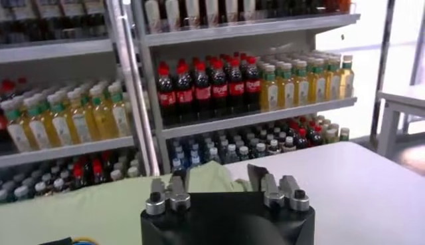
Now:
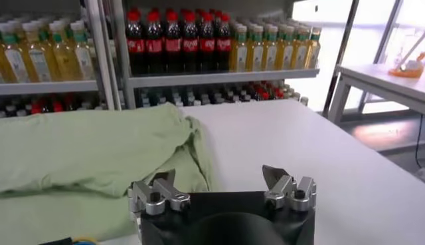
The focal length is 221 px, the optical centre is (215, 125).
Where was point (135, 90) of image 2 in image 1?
[167, 141]
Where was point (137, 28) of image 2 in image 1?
[168, 82]
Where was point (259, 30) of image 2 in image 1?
[287, 67]
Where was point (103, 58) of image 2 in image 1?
[139, 115]
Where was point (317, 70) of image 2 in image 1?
[354, 98]
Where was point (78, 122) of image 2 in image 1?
[122, 195]
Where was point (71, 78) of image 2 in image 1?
[108, 137]
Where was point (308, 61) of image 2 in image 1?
[343, 91]
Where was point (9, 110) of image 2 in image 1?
[54, 172]
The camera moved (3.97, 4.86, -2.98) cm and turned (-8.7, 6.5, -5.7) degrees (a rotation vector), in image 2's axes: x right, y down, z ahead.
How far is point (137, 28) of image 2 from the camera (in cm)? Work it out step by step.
Same point in image 1: (168, 82)
Lens distortion: small
With the camera's turn undone = (168, 82) rotated by (8.7, -6.5, 5.7) degrees = (145, 38)
Disparity in y = 38 - 28 = 10 px
Pixels from centre = 38 - 125 = -87 px
Depth = (focal length * move down - pixels from centre * move ahead) / disparity = (221 * 4.86 - (-87) * (-2.98)) / 10 = (1074.06 - 259.26) / 10 = 814.8 / 10 = 81.5 cm
